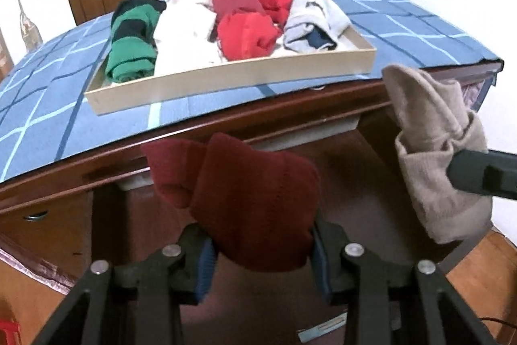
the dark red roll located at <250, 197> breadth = 4.2 centimetres
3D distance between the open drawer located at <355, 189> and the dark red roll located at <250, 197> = 27.9 centimetres
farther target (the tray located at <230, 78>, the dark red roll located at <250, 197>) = the tray
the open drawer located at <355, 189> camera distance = 33.0 centimetres
